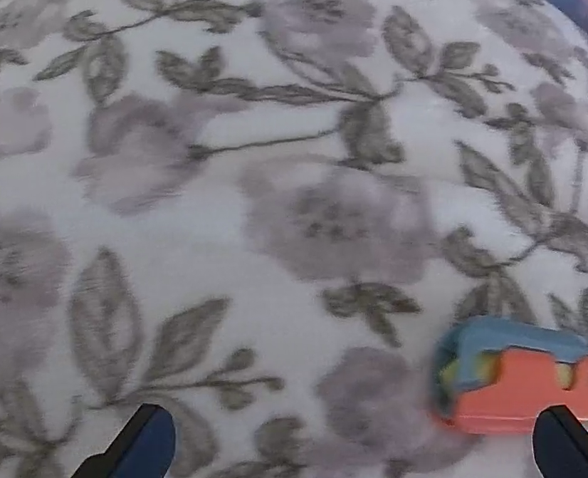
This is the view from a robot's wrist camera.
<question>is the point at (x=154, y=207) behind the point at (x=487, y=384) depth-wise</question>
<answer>Yes</answer>
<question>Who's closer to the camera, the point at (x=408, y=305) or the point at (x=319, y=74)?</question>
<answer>The point at (x=408, y=305)</answer>
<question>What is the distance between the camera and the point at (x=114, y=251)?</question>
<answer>0.148 m</answer>
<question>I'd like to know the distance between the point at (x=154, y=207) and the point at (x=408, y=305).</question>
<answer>0.101 m</answer>
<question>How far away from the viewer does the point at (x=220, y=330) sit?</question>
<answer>0.144 m</answer>
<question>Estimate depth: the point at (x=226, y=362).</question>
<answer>0.141 m</answer>
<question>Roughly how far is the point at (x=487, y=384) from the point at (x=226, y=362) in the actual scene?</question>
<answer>0.089 m</answer>
